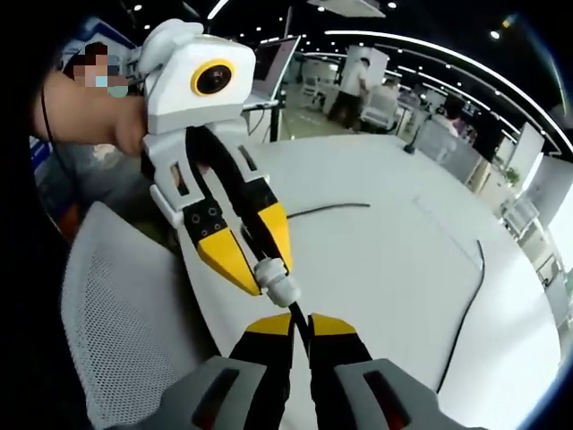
Taking depth into account, the surface at x=262, y=67 and the surface at x=327, y=160 are 427 mm apart.
Taking depth into account, the surface at x=414, y=239 and the surface at x=436, y=304 are 159 mm apart.
Taking depth into account, the surface at x=183, y=262 and the surface at x=379, y=305 are 346 mm apart.
The range from the camera to the surface at x=183, y=262 is 302 mm.
Checking the surface at x=436, y=304 against the surface at x=327, y=160, the one with less depth is the surface at x=436, y=304.
The camera is separated from the surface at x=414, y=239 by 368 mm.
When the surface at x=278, y=190 and the surface at x=379, y=305 are compared by camera distance, the farther is the surface at x=278, y=190.
The surface at x=262, y=67 is at a depth of 507 mm.
